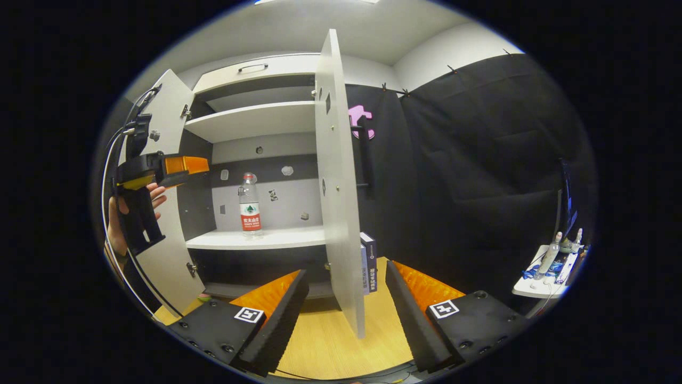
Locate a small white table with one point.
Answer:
[539, 286]

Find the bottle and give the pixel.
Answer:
(249, 205)

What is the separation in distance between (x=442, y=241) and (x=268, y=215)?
1.12m

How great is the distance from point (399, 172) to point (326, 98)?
97.2cm

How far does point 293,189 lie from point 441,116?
1099 mm

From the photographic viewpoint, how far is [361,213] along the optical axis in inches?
42.48

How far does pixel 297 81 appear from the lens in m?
0.53

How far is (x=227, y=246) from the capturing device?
0.43 meters

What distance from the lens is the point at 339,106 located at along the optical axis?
22.2cm

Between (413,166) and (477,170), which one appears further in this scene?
(413,166)

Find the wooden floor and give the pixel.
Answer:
[330, 341]

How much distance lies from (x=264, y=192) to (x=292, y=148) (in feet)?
0.93

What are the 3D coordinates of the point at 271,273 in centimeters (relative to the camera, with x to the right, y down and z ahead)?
(-32.7, 41.2, 67.6)

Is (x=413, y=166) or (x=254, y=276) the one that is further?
(x=413, y=166)

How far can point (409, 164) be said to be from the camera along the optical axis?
3.874 feet

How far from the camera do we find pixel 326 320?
0.50 metres

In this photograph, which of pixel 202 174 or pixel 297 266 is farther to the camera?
pixel 297 266

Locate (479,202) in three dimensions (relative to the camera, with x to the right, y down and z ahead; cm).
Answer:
(81.1, 3.9, 75.4)

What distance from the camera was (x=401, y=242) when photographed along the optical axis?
3.784ft

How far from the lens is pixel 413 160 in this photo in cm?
119.7
